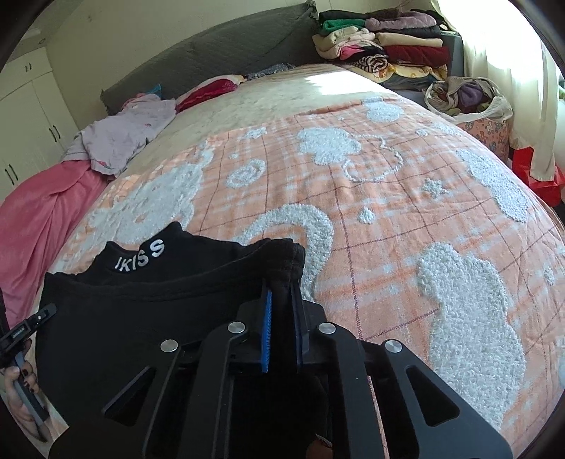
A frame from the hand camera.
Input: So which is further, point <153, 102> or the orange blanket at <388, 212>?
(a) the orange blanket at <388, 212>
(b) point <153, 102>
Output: b
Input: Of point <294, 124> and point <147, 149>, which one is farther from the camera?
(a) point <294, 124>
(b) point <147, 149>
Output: b
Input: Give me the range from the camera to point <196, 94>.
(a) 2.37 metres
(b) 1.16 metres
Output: b
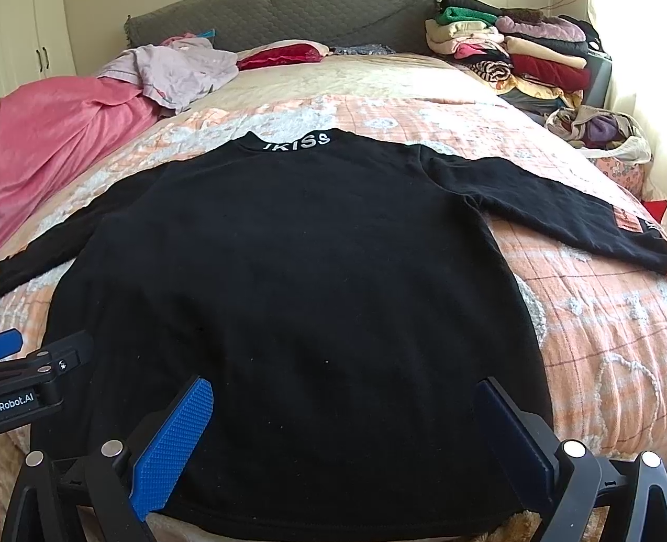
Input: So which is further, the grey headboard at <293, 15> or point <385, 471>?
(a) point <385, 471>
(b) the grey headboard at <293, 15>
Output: b
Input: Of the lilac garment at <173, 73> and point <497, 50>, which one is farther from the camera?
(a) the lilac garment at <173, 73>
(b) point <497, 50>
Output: b
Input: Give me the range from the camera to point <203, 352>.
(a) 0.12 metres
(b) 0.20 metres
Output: b
